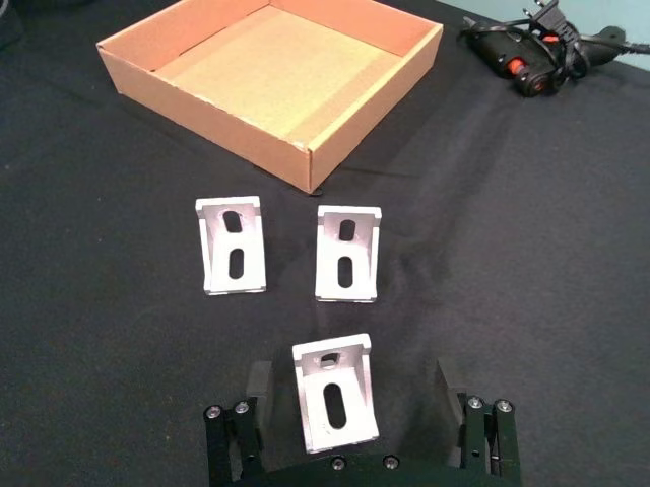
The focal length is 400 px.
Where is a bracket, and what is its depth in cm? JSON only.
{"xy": [229, 269], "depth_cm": 24.4}
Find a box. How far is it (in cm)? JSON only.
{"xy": [285, 81], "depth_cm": 35.2}
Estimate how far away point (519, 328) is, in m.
0.233
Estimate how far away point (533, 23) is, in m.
0.353
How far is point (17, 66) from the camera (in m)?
0.350
